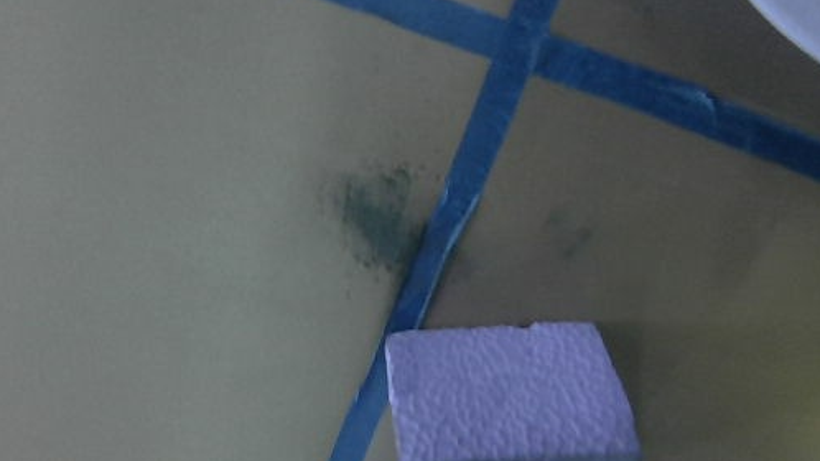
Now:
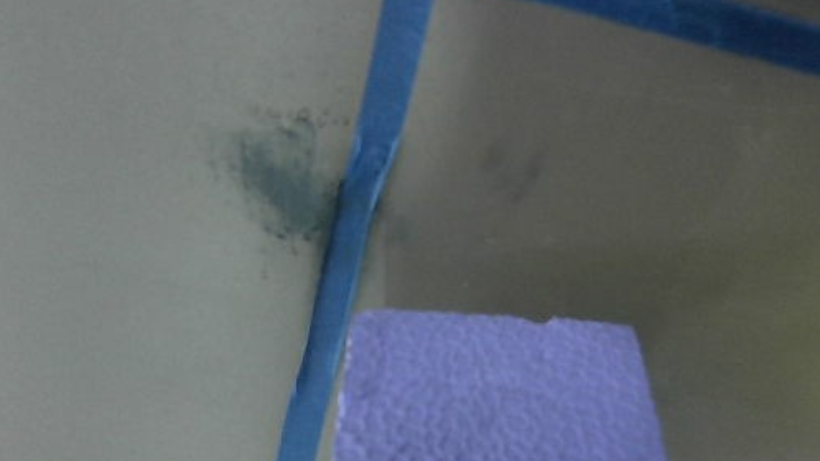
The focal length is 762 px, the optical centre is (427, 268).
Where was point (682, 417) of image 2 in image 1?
[681, 455]
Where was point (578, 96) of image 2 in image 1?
[630, 177]
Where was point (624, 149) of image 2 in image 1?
[662, 224]
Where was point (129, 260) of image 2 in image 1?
[235, 271]
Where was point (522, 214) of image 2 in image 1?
[570, 269]
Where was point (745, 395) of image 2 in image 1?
[737, 442]
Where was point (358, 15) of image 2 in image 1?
[460, 93]
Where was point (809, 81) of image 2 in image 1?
[818, 187]
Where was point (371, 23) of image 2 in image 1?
[470, 101]
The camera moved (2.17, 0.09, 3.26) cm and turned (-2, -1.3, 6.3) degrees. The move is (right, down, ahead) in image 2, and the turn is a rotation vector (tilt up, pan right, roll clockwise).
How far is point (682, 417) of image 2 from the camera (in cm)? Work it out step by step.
In image 1: (681, 455)
Lens distortion: small
With the camera's turn undone = (681, 455) rotated by (2, 1.3, -6.3) degrees = (716, 399)
Shift in x = 716 − 682 = 34 px
Pixels from centre = 716 − 427 = 289 px
Depth = (focal length × move right − pixels from centre × move ahead) / shift = (762 × 2.17 − 289 × 3.26) / 34 = (1653.54 − 942.14) / 34 = 711.4 / 34 = 20.9 cm
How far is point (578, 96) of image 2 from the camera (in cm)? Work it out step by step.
In image 1: (630, 177)
Lens distortion: small
With the camera's turn undone = (630, 177) rotated by (2, 1.3, -6.3) degrees = (637, 126)
Shift in x = 637 − 578 = 59 px
Pixels from centre = 637 − 427 = 210 px
Depth = (focal length × move right − pixels from centre × move ahead) / shift = (762 × 2.17 − 210 × 3.26) / 59 = (1653.54 − 684.6) / 59 = 968.94 / 59 = 16.4 cm
